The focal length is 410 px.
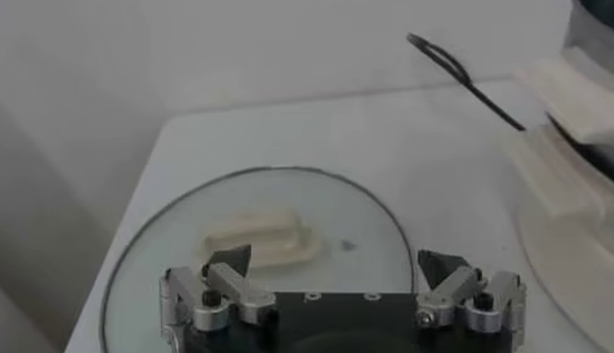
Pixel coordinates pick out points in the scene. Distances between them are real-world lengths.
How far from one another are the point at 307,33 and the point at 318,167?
0.622ft

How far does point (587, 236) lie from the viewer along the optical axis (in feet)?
0.908

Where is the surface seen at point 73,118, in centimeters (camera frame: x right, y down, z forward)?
(-34.2, -8.5, 60.3)

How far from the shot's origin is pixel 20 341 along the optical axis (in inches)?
25.78

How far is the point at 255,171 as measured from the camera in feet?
1.598

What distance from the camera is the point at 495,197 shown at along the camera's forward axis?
42.6 cm

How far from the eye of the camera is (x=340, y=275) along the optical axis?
0.369m

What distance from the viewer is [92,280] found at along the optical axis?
81.5 centimetres

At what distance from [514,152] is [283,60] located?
0.358 meters

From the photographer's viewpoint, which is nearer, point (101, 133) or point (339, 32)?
point (339, 32)

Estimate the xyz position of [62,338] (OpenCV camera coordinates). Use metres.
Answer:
(-0.530, 0.350, 0.913)

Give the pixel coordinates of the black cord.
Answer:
(463,81)

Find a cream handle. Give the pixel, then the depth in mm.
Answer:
(261, 238), 351 mm

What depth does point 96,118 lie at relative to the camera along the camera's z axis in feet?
1.986

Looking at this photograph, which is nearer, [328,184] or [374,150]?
[328,184]

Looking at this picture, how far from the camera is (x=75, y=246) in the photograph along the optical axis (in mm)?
758

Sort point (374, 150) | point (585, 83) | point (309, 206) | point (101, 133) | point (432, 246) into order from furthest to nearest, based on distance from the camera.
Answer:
point (101, 133)
point (374, 150)
point (309, 206)
point (432, 246)
point (585, 83)

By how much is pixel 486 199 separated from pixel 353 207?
0.454ft

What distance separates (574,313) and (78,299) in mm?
866
